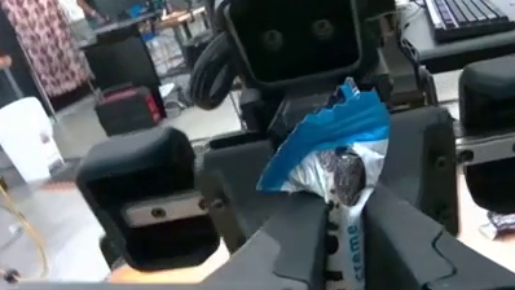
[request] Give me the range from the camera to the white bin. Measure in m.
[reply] 3.49 m
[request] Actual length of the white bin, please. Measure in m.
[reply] 0.70 m
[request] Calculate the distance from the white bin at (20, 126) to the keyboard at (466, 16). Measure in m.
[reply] 3.75 m
